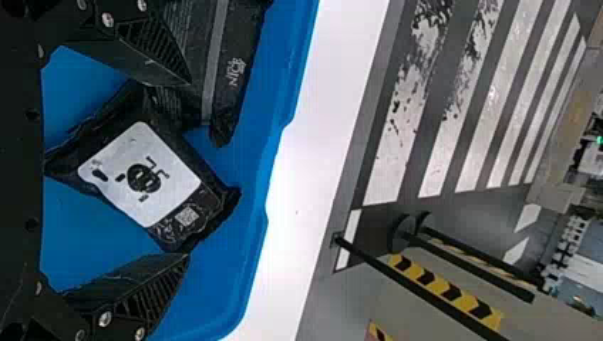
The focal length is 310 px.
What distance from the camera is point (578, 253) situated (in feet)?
31.334

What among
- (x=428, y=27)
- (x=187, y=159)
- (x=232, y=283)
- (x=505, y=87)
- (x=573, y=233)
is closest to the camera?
(x=187, y=159)

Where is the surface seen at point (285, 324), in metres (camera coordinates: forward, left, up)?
(0.465, 0.026, -0.236)

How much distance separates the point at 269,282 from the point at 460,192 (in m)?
3.086

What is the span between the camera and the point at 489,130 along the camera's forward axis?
304.7 cm

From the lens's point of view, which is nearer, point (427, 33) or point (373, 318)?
point (427, 33)

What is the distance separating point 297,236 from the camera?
42.3 centimetres

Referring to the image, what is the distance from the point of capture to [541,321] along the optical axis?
6.300 ft

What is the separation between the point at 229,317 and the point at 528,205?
22.701 ft

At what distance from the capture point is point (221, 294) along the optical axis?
28.5 centimetres

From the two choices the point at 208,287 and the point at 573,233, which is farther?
the point at 573,233

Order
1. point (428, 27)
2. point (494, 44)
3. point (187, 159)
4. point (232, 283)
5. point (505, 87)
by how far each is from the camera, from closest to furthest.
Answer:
point (187, 159)
point (232, 283)
point (428, 27)
point (494, 44)
point (505, 87)

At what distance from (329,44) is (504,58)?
10.053 ft

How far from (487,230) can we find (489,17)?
119.24 inches

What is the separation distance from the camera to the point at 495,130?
3175 millimetres

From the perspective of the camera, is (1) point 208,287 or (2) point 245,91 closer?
(2) point 245,91

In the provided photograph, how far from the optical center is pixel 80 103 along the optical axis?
218 mm

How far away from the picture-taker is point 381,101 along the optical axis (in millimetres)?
1725

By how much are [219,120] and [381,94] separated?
5.193 feet

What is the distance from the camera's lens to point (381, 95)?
1707mm

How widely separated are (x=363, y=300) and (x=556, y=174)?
5.553 metres

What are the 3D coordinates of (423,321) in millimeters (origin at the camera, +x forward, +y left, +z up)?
(2233, -885, -1117)

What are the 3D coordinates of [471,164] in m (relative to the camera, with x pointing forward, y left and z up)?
(3.014, -1.669, 0.052)
